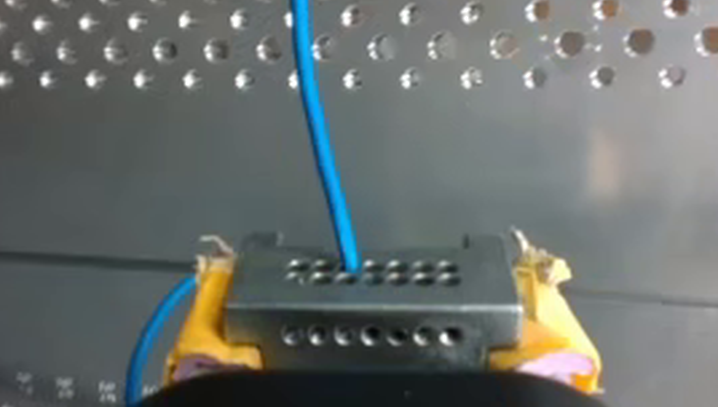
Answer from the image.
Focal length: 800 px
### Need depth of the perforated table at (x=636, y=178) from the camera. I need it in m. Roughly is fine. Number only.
0.25

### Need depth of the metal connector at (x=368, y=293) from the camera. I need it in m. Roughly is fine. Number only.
0.12

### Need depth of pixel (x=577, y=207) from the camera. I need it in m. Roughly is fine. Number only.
0.26

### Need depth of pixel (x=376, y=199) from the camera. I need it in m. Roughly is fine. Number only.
0.28

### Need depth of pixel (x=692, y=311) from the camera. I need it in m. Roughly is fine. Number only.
0.25

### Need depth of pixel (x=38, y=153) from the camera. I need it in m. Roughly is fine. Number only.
0.31

